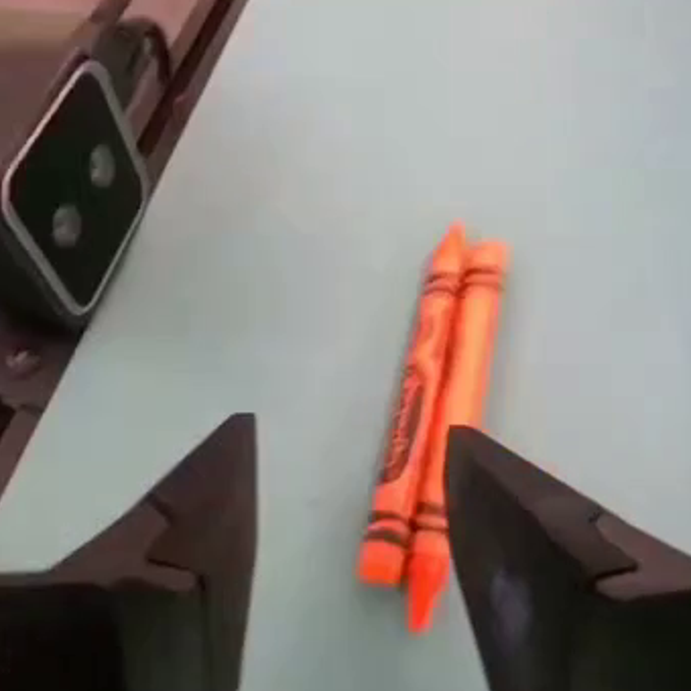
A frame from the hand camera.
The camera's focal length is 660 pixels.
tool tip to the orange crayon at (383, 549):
2 centimetres
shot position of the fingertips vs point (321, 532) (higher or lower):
higher
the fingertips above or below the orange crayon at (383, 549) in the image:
above
